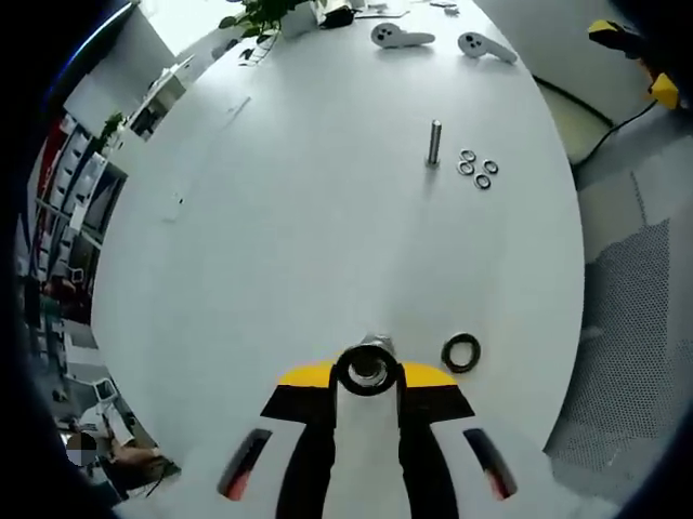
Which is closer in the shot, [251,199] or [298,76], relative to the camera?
[251,199]

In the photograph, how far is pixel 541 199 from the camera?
0.20 m

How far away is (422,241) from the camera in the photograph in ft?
0.68

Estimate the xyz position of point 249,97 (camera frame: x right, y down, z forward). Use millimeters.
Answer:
(-241, -345, 340)

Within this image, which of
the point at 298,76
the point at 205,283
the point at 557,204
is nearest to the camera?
the point at 557,204

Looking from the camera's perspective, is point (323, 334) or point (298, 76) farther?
point (298, 76)

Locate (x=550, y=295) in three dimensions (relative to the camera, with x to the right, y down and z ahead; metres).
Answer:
(0.184, 0.032, 0.171)

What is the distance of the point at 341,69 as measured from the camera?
1.019 ft

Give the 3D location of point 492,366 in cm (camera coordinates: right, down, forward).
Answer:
(11.4, 9.2, 16.8)

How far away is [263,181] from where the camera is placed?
0.26 metres

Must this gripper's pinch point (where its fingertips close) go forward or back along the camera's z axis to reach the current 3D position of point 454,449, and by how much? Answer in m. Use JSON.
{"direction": "back", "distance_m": 0.079}

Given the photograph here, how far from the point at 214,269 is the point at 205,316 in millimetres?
60

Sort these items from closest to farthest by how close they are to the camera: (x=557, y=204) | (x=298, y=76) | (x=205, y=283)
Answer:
1. (x=557, y=204)
2. (x=205, y=283)
3. (x=298, y=76)

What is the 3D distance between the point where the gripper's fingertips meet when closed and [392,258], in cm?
10.3

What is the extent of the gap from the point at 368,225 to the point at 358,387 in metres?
0.15

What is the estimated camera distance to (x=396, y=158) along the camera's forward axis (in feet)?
0.77

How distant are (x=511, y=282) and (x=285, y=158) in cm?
29.6

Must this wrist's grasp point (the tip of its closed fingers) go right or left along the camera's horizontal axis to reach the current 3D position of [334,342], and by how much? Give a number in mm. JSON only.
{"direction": "left", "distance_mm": 25}

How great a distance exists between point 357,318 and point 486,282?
121mm

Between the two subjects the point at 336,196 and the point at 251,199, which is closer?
the point at 336,196

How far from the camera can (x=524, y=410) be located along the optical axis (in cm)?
14.8

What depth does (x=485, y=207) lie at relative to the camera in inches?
8.06

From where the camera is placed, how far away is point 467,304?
18.6 cm

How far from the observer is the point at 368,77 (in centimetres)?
29.0

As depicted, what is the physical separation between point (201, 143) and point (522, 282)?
0.56 meters

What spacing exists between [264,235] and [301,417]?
21.3 centimetres

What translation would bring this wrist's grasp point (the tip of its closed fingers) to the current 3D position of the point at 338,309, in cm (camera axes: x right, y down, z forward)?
(-2.2, -0.8, 7.9)
